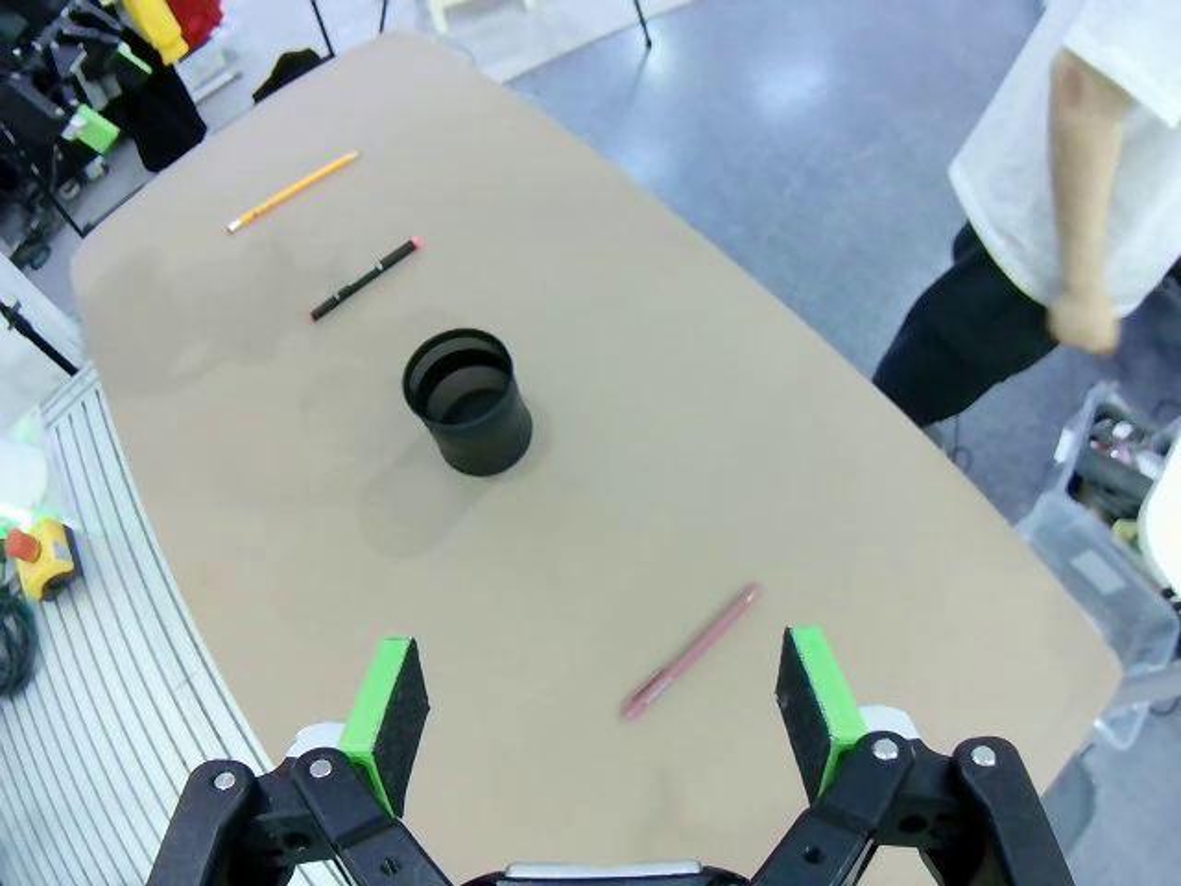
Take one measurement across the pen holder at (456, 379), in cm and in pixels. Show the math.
Real span ~ 12.0 cm
Edge pixels: (431, 338), (514, 462)
Apparent span = sqrt((514 - 431)**2 + (462 - 338)**2) = 149 px
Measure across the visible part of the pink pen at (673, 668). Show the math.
Real span ~ 14.0 cm
Edge pixels: (624, 716), (759, 587)
Apparent span = sqrt((759 - 624)**2 + (716 - 587)**2) = 187 px
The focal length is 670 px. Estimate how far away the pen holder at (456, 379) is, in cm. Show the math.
Distance from the camera = focal length * real span / apparent span = 670 * 12.0 / 149 = 54.0 cm
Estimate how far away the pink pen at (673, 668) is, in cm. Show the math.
Distance from the camera = focal length * real span / apparent span = 670 * 14.0 / 187 = 50.2 cm
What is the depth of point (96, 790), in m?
0.578
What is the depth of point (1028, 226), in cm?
60.9
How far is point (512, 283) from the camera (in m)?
0.622
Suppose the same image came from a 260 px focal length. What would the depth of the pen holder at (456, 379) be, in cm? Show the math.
Distance from the camera = focal length * real span / apparent span = 260 * 12.0 / 149 = 20.9 cm
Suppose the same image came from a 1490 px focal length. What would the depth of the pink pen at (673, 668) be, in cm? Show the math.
Distance from the camera = focal length * real span / apparent span = 1490 * 14.0 / 187 = 111.6 cm
